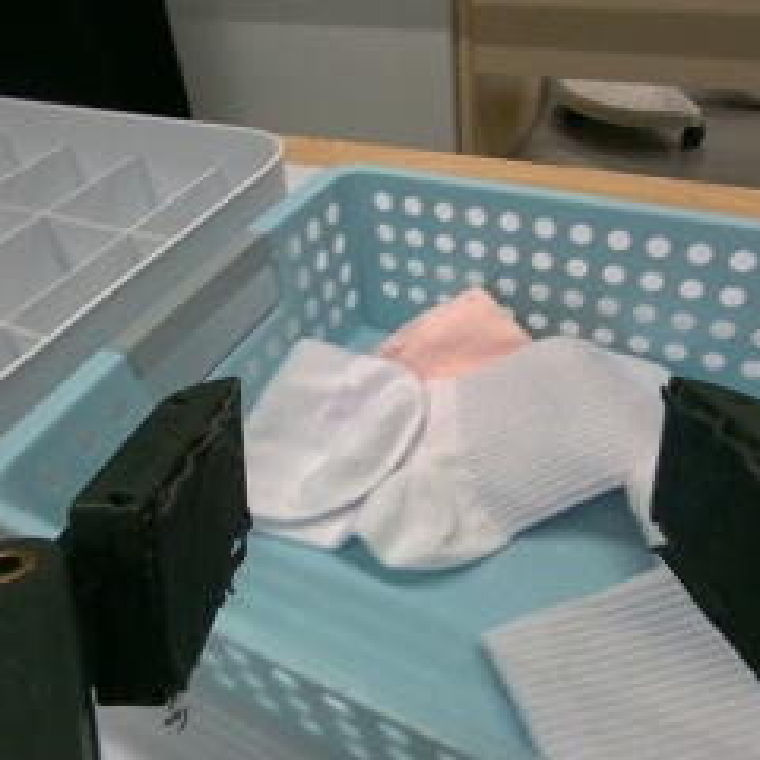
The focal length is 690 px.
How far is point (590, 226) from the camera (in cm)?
26.9
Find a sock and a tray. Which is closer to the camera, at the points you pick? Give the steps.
Sock: at (543, 425), depth ≈ 25.4 cm
Tray: at (20, 213), depth ≈ 37.0 cm
Comparison: 25.4 < 37.0
Answer: sock
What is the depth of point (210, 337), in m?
0.256
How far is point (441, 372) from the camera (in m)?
0.293
